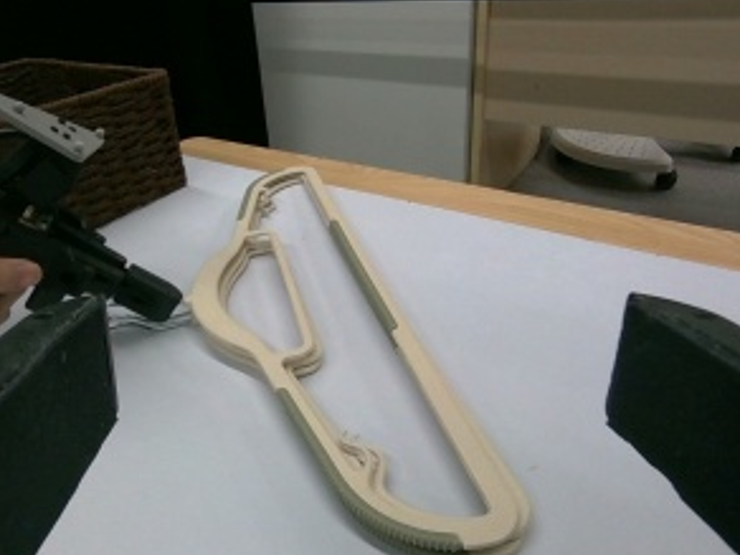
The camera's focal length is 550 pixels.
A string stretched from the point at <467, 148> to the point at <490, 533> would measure 5 feet.
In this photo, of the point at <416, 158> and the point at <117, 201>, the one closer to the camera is the point at <117, 201>.
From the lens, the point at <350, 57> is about 5 feet away.
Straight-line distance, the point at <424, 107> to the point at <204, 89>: 2 feet.
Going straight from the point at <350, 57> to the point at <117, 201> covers 4 feet.
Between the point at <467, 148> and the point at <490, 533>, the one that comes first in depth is the point at <490, 533>.
